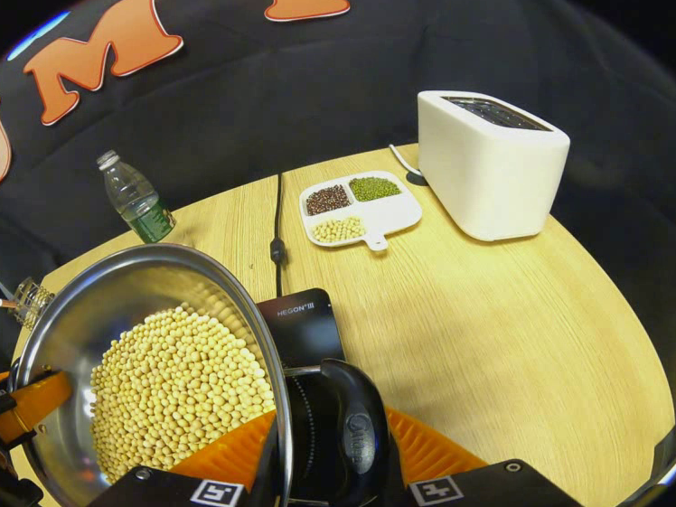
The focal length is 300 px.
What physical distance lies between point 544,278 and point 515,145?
151mm

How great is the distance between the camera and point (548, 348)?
0.20 metres

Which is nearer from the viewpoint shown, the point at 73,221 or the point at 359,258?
the point at 359,258

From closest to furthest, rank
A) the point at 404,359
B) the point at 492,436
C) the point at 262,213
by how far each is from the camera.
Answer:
the point at 492,436
the point at 404,359
the point at 262,213

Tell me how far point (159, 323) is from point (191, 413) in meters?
0.08

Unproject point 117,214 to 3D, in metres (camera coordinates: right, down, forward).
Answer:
(-0.495, -0.129, 0.546)

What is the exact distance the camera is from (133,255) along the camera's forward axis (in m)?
0.17

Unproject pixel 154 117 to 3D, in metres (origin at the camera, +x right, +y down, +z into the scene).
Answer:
(-0.323, -0.308, 0.425)

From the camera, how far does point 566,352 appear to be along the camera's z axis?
189 mm

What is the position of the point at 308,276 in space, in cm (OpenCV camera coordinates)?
(-3.1, 2.8, 31.4)

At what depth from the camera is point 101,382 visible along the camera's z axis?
16.0 centimetres

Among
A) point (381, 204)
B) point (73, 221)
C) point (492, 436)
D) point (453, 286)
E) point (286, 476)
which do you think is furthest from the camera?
point (73, 221)

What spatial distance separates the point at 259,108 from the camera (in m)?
0.48

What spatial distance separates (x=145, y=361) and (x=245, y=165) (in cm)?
48.0

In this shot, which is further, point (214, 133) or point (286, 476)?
point (214, 133)

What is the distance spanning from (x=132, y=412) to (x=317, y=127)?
56.6 cm

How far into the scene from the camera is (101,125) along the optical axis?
1.279ft

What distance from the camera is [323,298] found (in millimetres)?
231

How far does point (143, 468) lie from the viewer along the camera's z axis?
5.1 cm

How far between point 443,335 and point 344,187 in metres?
0.28

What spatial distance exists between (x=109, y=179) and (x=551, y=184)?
0.48 meters

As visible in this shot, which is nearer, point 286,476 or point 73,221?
point 286,476

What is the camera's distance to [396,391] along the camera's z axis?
0.20 meters
